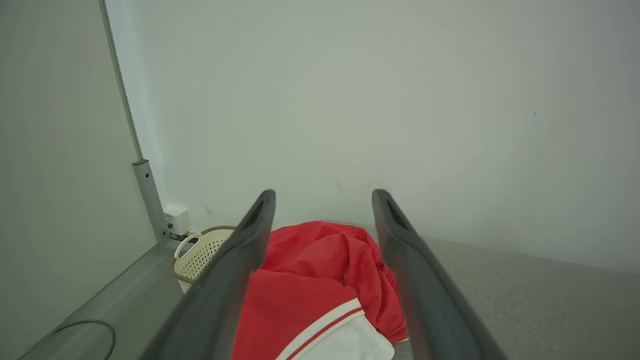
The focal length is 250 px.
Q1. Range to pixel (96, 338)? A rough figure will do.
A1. 58 centimeters

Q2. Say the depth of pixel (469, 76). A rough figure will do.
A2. 47 centimeters

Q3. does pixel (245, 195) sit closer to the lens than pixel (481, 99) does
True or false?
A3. false

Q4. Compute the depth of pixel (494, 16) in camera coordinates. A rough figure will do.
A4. 43 centimeters

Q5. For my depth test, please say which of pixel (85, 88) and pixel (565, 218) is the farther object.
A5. pixel (85, 88)

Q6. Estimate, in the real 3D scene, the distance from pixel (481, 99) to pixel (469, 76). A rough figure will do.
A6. 5 centimeters

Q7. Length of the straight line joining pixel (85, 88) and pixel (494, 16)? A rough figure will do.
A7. 89 centimeters

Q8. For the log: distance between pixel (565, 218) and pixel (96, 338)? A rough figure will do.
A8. 113 centimeters

